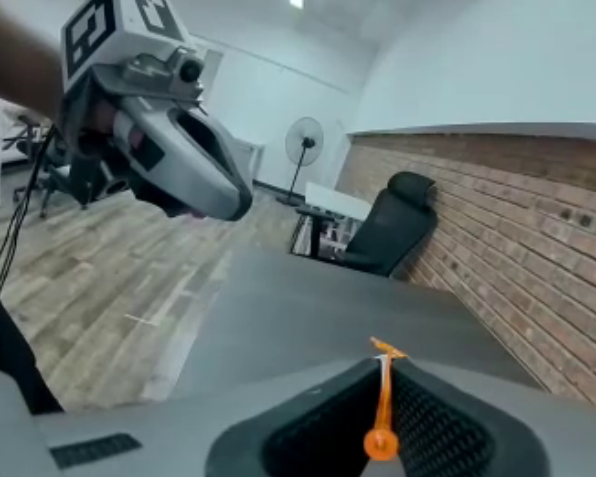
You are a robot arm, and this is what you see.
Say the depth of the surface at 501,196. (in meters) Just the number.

0.777

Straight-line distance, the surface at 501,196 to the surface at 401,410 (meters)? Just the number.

0.977

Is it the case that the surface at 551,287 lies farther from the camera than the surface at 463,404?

Yes

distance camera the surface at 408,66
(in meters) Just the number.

1.843

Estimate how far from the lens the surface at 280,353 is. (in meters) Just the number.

0.492

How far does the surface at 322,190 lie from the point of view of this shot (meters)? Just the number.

2.050

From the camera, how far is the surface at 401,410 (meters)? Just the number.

0.092

